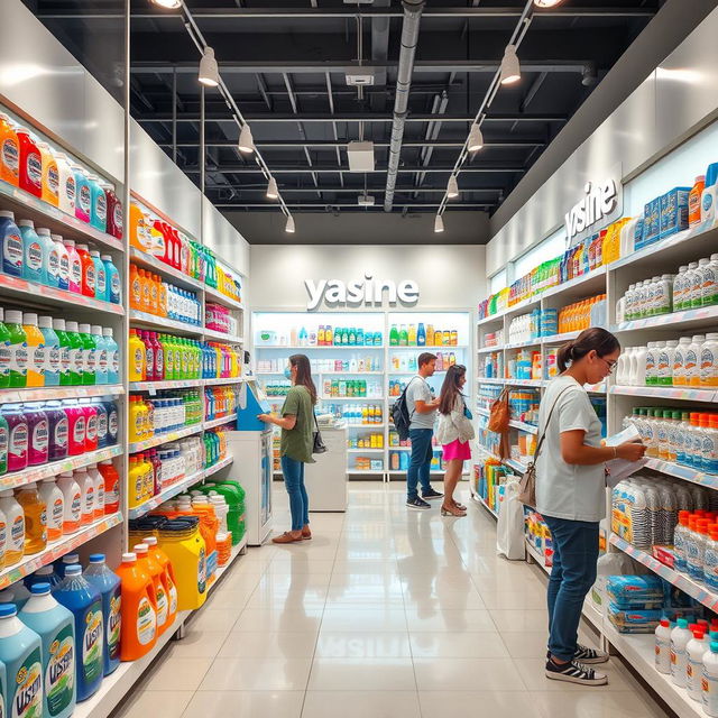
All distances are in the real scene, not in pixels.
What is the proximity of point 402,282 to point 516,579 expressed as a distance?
5986mm

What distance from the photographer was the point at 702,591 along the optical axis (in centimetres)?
266

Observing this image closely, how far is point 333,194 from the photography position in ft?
35.8

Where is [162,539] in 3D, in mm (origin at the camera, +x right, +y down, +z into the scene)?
(-1200, 1098, 3859)

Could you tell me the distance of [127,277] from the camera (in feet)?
11.4

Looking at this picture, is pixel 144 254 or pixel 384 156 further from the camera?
pixel 384 156

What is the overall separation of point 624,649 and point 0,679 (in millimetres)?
2953

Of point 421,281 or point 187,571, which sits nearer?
point 187,571

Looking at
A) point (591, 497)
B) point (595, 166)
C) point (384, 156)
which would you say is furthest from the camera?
point (384, 156)

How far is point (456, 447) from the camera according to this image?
746 centimetres

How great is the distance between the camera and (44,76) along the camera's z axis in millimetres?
2922

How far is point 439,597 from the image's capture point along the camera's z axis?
15.2 ft

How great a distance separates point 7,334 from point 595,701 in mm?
3142

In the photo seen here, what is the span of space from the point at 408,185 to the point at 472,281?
187 cm

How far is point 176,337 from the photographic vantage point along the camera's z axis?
15.3ft

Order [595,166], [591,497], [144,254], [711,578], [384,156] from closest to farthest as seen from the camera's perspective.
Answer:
[711,578]
[591,497]
[144,254]
[595,166]
[384,156]

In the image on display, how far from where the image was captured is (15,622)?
222cm

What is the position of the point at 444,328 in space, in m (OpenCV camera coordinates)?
(1.43, -0.51, 10.54)

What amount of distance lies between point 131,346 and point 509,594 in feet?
10.6

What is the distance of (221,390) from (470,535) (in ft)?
9.54

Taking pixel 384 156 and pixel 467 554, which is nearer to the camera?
pixel 467 554

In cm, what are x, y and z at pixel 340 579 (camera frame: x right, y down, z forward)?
(-15, 175, 504)

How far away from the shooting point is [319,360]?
1036 cm
